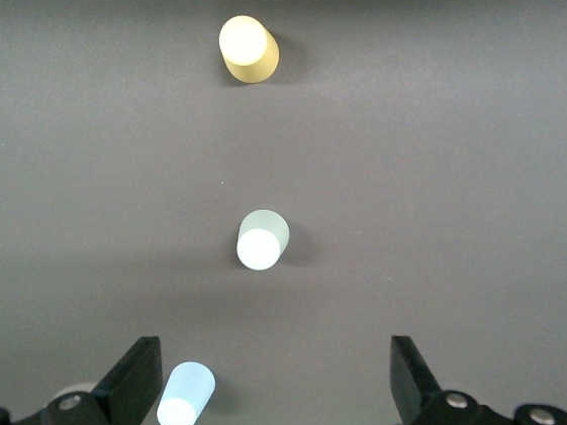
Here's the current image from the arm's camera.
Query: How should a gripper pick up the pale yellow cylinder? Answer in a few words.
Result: Gently, gripping opposite sides.
Query: I'm wondering how far the spot at pixel (111, 398) is from the blue cup at (186, 397). A rough figure will do. Say it as you would aloud.
Result: Fifty-one centimetres.
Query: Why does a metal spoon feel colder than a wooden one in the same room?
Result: Metal conducts heat away from your hand faster than wood does.
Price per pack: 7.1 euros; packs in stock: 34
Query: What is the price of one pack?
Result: One pack costs 7.1 euros.
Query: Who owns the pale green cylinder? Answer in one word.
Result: Unknown.
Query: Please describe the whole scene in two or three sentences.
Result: Three small pastel cylinders are spread out on a plain grey surface, one pale yellow, one pale green and one pale blue. Two dark gripper fingers reach in from the lower corners. Something whitish is partly hidden behind the left finger.
Query: Please report the distance between the lens and the spot at pixel (80, 160). A rough figure will do. Say it as you would aloud.
Result: Fifty-nine centimetres.
